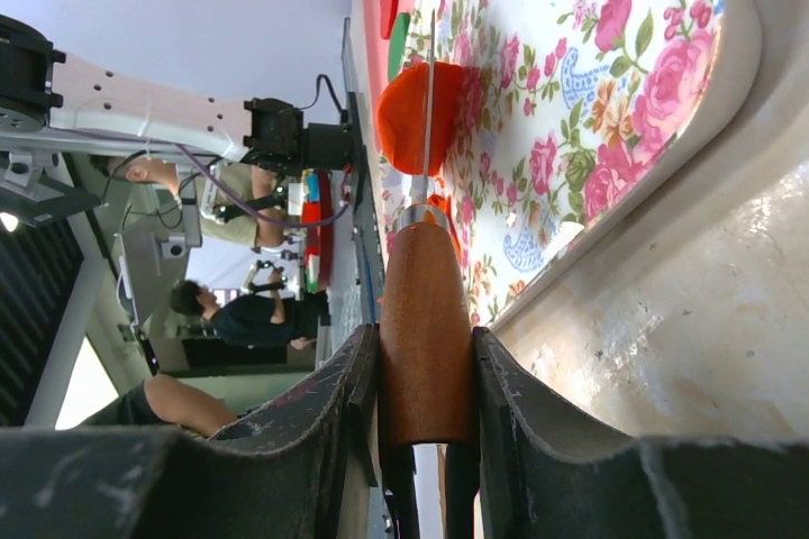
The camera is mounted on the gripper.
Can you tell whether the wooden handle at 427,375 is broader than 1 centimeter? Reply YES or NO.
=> YES
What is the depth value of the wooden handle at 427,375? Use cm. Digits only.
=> 11.5
